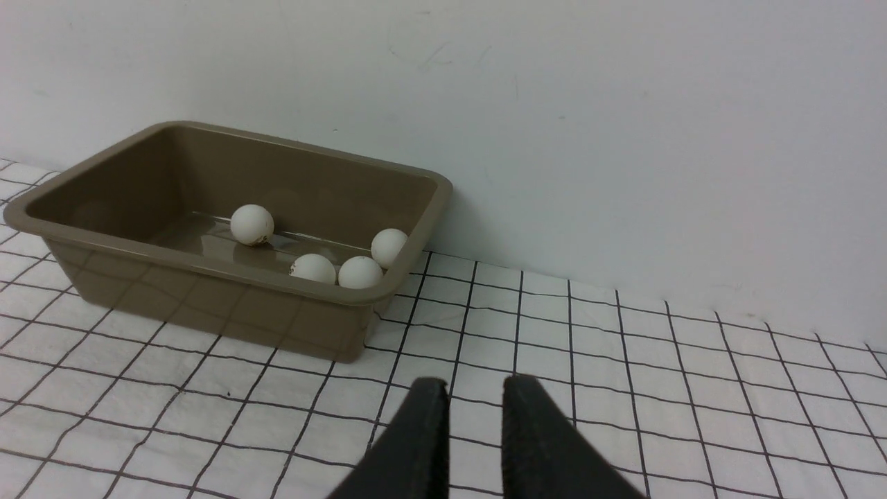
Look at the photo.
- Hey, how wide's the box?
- 31.0 centimeters
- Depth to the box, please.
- 48.7 centimeters
